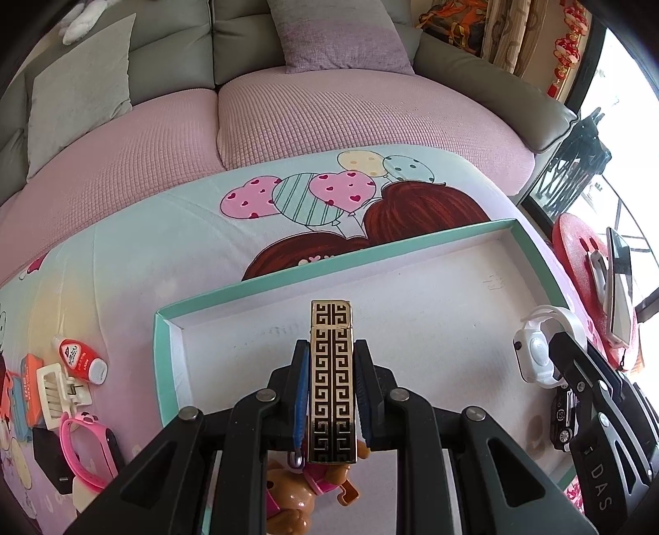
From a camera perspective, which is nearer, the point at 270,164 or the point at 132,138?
the point at 270,164

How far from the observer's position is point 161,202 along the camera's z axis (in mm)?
209

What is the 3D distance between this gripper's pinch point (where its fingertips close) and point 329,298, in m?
0.041

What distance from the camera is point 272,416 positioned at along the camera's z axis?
0.074 meters

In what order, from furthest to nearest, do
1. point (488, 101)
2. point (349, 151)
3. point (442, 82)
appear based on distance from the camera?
point (442, 82) → point (488, 101) → point (349, 151)

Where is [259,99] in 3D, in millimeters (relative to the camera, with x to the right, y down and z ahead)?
(-125, -334, 356)

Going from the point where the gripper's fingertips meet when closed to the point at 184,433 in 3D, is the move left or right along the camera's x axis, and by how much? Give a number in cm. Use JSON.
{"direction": "left", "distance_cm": 4.4}

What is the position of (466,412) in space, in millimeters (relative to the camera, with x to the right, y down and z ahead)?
(45, 42, 66)

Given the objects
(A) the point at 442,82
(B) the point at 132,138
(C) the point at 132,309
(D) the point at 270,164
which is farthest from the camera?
(A) the point at 442,82

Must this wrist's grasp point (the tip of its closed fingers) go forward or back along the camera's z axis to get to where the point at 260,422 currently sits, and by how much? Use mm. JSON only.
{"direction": "back", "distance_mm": 63}

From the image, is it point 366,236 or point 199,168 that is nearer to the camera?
point 366,236

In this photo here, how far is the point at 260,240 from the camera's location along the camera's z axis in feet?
0.614

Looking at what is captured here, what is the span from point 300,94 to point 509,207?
38.1 centimetres

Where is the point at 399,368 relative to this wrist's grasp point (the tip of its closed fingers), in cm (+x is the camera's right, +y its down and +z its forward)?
(4.4, 1.7, 1.5)

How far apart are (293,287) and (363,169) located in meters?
0.162

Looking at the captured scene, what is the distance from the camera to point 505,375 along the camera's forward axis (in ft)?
0.470

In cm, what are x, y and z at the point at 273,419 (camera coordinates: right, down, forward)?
(-1.8, 4.4, 7.3)

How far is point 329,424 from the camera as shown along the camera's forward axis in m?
0.094

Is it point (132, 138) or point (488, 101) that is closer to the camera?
point (132, 138)

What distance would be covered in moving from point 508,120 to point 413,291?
72.4cm

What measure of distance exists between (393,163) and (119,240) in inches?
11.76

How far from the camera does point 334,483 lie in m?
0.091

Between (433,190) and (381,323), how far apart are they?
6.25 inches

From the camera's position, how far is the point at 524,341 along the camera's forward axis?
120 mm

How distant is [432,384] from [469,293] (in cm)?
7.7

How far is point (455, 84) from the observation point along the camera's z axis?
55.6cm

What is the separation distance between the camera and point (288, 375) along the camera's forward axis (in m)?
0.092
